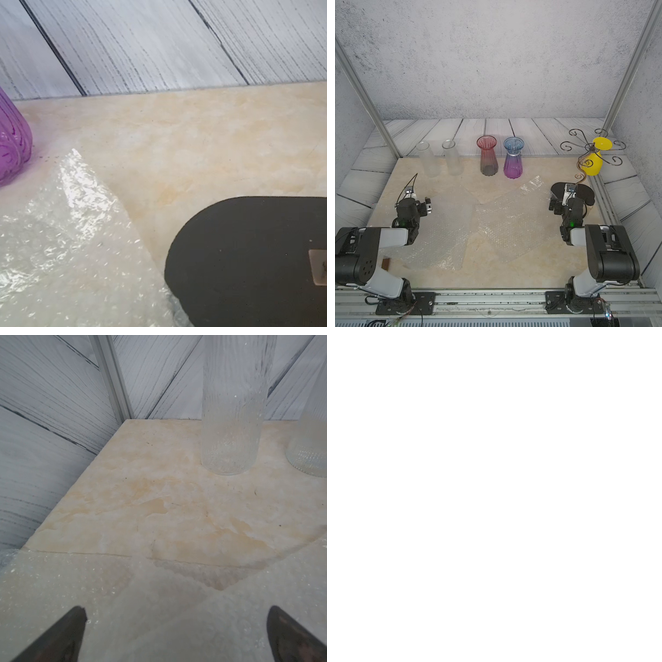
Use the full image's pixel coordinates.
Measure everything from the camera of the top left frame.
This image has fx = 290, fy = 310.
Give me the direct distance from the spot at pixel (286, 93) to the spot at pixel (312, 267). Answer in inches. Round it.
9 inches.
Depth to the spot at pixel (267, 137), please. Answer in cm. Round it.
29 centimetres.
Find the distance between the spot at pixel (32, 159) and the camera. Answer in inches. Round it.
13 inches.
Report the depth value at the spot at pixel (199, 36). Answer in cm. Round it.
38 centimetres.
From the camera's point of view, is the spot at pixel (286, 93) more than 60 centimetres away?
No.
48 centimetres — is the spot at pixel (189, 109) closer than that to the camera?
Yes.
